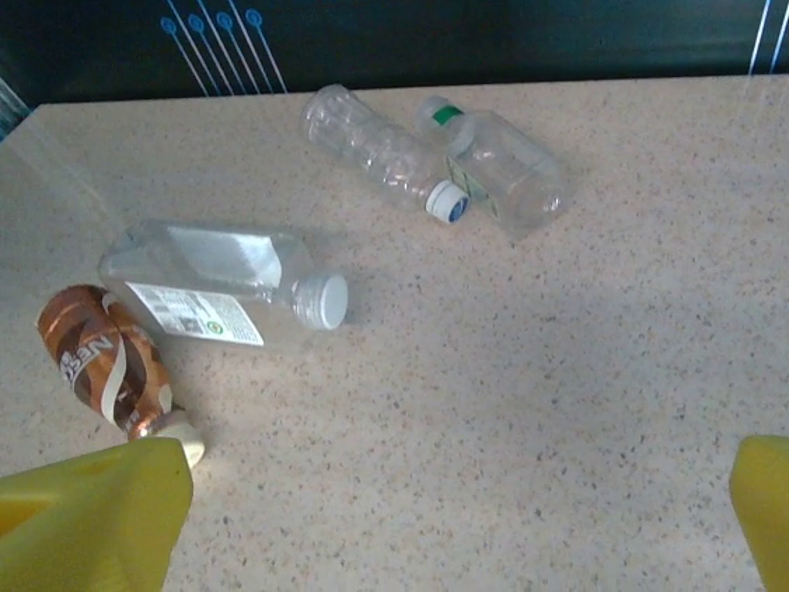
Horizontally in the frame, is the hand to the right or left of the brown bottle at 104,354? right
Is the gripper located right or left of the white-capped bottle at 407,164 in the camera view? right
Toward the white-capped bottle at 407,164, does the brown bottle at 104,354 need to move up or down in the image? up
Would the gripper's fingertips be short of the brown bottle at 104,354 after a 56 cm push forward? No.
